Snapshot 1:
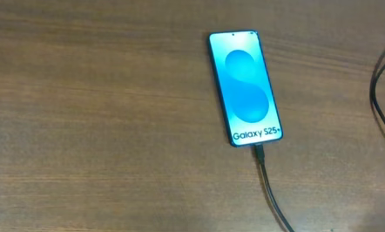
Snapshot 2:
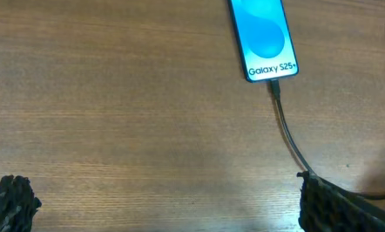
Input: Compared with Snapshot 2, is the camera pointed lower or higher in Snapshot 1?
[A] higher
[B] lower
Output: [A] higher
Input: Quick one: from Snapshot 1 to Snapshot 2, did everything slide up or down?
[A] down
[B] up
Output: [B] up
